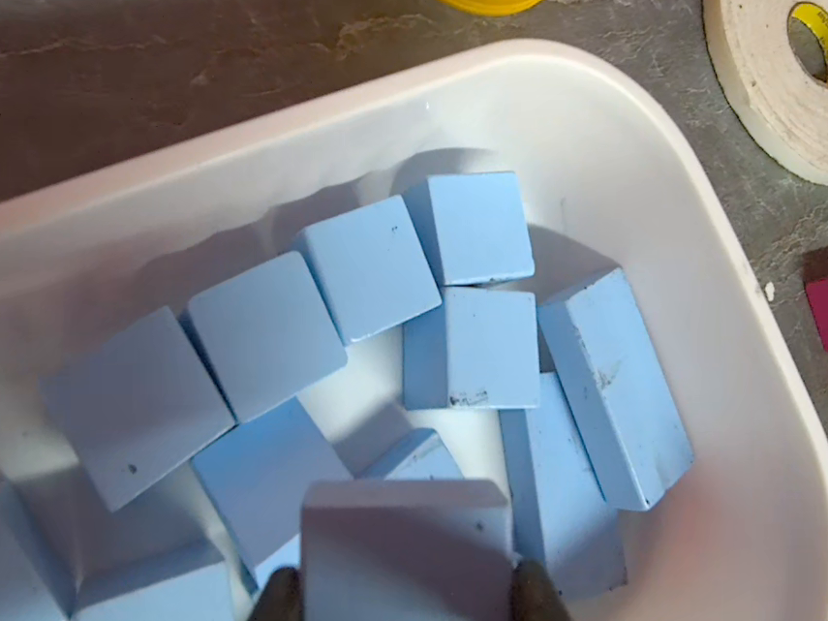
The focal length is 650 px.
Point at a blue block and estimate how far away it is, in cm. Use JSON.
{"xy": [615, 383], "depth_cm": 18.6}
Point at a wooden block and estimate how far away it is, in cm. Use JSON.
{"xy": [408, 560], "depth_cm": 8.3}
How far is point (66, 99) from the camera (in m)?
0.176
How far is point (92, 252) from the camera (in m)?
0.129
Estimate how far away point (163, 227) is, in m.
0.135
